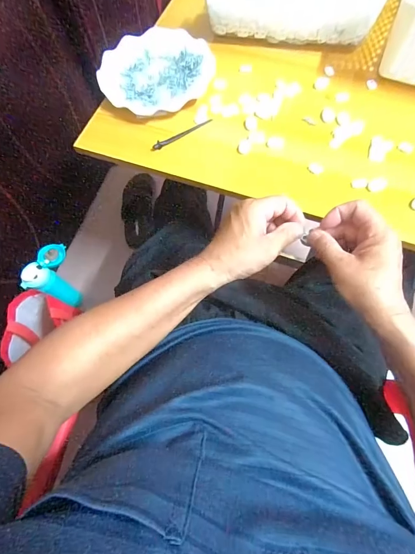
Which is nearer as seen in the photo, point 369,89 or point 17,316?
point 369,89

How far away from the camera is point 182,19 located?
0.60m

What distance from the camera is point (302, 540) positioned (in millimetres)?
178

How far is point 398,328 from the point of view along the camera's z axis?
310 mm

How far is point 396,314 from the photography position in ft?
1.03

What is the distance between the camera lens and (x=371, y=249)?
0.33m

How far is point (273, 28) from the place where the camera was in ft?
1.76

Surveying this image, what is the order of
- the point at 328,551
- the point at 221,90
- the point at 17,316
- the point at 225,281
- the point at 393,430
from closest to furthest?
the point at 328,551 < the point at 225,281 < the point at 393,430 < the point at 221,90 < the point at 17,316

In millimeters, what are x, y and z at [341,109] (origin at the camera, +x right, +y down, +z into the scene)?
(205, -256, 499)

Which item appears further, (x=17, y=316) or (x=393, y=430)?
(x=17, y=316)

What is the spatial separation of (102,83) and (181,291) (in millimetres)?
399

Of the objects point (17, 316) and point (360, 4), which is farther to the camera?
point (17, 316)

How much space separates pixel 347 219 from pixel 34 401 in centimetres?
35.5

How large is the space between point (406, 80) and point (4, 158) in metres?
0.78

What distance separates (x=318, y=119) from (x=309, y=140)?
1.70 inches

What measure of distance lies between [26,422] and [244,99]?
0.51m

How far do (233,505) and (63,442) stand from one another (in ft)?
0.81

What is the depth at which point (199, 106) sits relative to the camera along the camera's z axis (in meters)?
0.52

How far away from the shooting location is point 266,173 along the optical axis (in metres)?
0.47

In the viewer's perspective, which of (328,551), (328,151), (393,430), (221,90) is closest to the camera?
(328,551)

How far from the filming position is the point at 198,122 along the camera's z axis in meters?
0.51

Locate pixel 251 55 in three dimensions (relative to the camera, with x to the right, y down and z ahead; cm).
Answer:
(7.6, -38.0, 55.9)

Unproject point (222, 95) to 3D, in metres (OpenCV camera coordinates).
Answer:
(0.024, -0.290, 0.522)
